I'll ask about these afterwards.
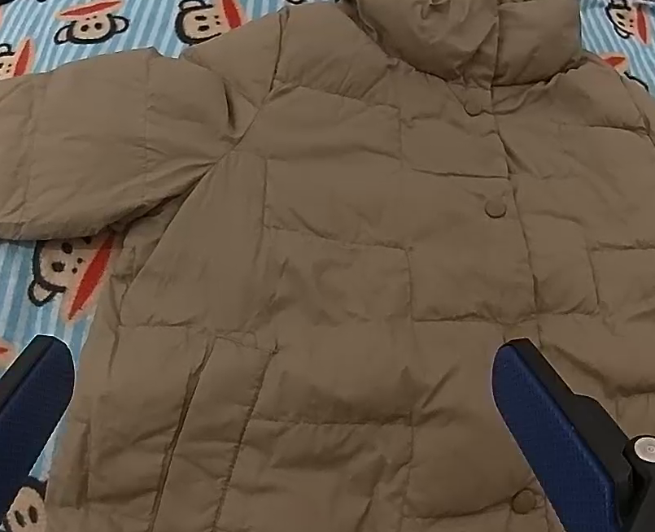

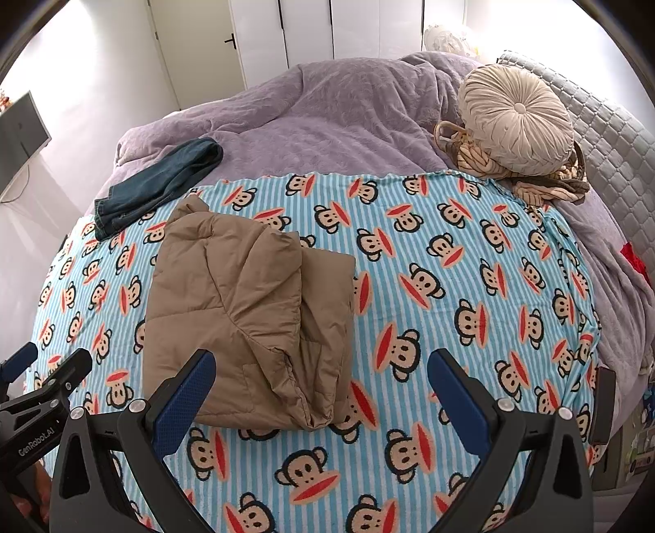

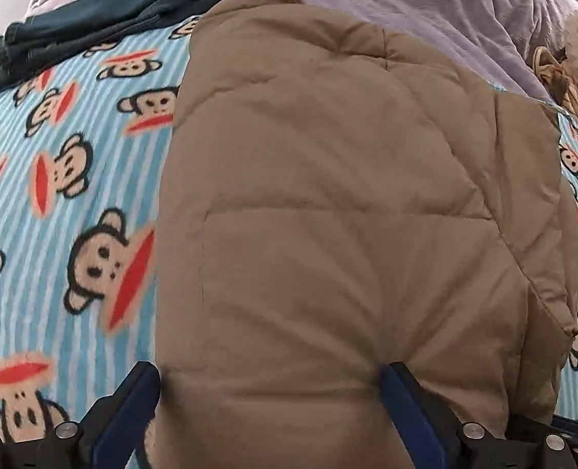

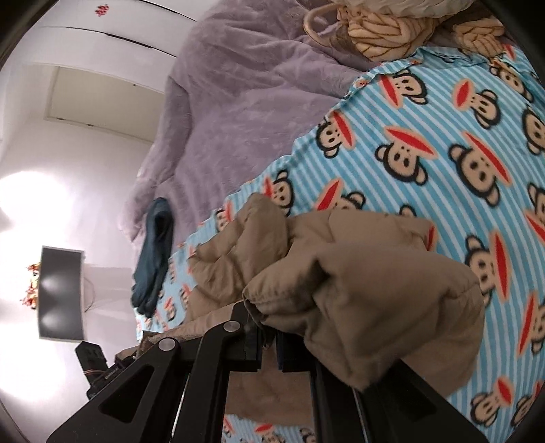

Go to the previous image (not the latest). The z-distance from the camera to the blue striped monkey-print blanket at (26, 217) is 196mm.
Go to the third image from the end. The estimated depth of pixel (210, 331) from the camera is 262mm.
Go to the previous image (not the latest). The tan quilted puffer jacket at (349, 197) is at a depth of 115mm.
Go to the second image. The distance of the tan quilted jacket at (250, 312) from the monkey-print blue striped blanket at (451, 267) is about 361mm.
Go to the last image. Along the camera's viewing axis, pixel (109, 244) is 1490mm out.
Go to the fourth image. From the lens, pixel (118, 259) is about 1506mm away.
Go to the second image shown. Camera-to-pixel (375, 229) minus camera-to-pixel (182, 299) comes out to 203mm.
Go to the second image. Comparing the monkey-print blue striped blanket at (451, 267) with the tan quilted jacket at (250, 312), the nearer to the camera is the tan quilted jacket.
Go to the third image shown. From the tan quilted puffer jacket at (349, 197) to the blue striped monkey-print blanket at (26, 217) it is 252mm.
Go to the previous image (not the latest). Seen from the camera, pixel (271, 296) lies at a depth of 100mm.
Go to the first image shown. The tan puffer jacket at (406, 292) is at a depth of 318mm.
